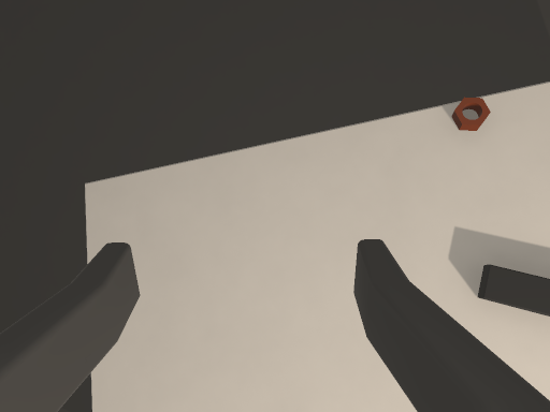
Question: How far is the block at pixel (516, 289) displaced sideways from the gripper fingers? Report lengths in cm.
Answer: right: 19.8cm

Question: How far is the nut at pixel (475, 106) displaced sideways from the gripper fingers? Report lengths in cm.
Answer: right: 18.9cm

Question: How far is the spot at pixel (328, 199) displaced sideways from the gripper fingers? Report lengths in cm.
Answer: right: 6.0cm

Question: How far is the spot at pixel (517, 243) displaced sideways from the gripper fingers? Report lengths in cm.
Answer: right: 21.3cm

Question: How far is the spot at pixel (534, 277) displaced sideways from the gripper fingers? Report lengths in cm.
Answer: right: 21.2cm

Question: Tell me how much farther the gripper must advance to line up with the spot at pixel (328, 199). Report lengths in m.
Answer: 0.245m

